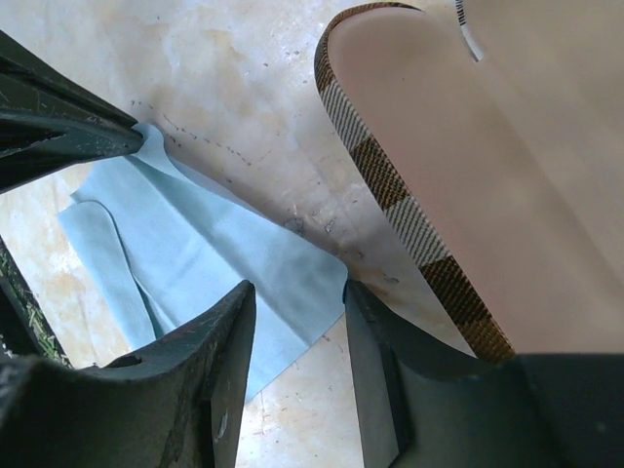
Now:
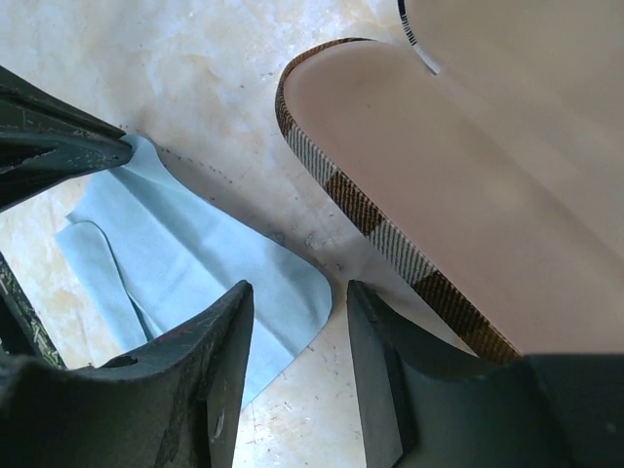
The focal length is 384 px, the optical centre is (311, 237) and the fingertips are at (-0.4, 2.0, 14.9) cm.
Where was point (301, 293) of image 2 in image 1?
[318, 281]
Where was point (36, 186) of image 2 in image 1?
[41, 169]
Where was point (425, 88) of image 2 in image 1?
[464, 73]
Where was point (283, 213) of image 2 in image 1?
[303, 198]
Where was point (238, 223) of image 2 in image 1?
[253, 209]
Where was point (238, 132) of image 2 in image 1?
[260, 112]
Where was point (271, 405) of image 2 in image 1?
[281, 395]
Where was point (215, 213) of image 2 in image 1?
[231, 196]
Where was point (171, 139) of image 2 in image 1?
[186, 118]
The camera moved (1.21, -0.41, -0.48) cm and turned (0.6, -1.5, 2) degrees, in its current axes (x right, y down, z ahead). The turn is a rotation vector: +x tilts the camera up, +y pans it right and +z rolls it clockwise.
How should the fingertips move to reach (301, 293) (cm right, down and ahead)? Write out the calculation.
In image 1: (318, 281)
Lens distortion: small
Without the rotation = (318, 281) rotated by (-0.6, 1.5, -2) degrees = (330, 285)
Disparity in x = 330 − 301 = 29 px
Pixels from centre = 330 − 311 = 19 px
Depth = (focal length × move right − pixels from centre × move ahead) / disparity = (384 × 1.21 − 19 × (-0.48)) / 29 = (464.64 − (-9.12)) / 29 = 473.76 / 29 = 16.3 cm
Right of the camera = (x − centre x) × depth / focal length = (301 − 311) × 16.3 / 384 = -0.4 cm
Down from the camera = (y − centre y) × depth / focal length = (293 − 237) × 16.3 / 384 = 2.4 cm
Offset = (right, down, depth) − fingertips = (-0.4, 2.4, 16.3) − (-0.4, 2.0, 14.9) = (0.0, 0.4, 1.4) cm
Would closing now pinch that exact spot? maybe
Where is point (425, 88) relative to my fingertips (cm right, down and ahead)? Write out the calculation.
In image 1: (464, 73)
Lens distortion: small
Without the rotation = (464, 73) rotated by (-0.6, 1.5, -2) degrees = (469, 71)
Disparity in x = 469 − 425 = 44 px
Pixels from centre = 469 − 311 = 158 px
Depth = (focal length × move right − pixels from centre × move ahead) / disparity = (384 × 1.21 − 158 × (-0.48)) / 44 = (464.64 − (-75.84)) / 44 = 540.48 / 44 = 12.3 cm
Right of the camera = (x − centre x) × depth / focal length = (425 − 311) × 12.3 / 384 = 3.7 cm
Down from the camera = (y − centre y) × depth / focal length = (88 − 237) × 12.3 / 384 = -4.8 cm
Offset = (right, down, depth) − fingertips = (3.7, -4.8, 12.3) − (-0.4, 2.0, 14.9) = (4.1, -6.8, -2.6) cm
Would closing now pinch that exact spot? no
